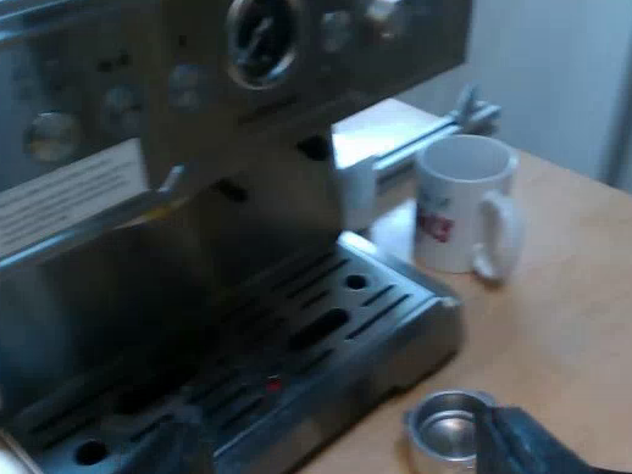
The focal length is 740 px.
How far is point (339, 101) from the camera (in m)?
0.376
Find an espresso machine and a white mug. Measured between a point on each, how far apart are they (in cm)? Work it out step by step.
Espresso machine: at (143, 258), depth ≈ 47.7 cm
White mug: at (469, 219), depth ≈ 61.3 cm
Difference across the image ≈ 23.9 cm
Depth difference = 61.3 - 47.7 = 13.6 cm
Total distance = √(difference across the image² + depth difference²) = √(23.9² + 13.6²) = 27.5 cm
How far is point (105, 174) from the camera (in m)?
0.296
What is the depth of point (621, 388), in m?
0.542
